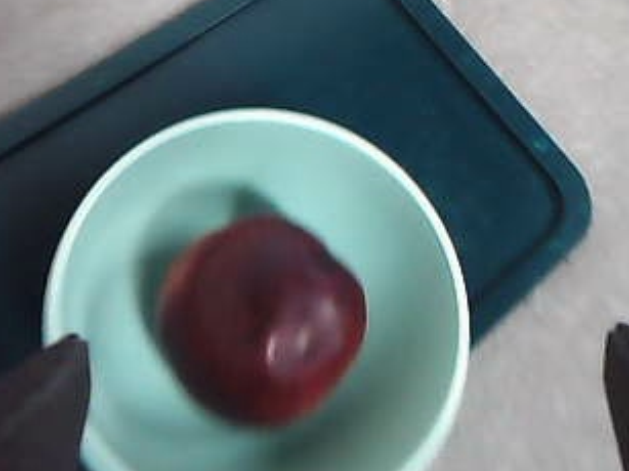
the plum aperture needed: 2.4 inches
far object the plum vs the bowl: the bowl
